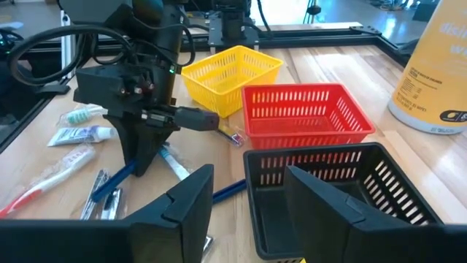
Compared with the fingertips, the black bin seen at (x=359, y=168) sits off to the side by thirteen centimetres to the right.
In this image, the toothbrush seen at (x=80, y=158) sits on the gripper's left.
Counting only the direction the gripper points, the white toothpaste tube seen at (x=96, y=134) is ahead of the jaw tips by twenty-three centimetres.
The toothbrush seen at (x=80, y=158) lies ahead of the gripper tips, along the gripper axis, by nineteen centimetres.
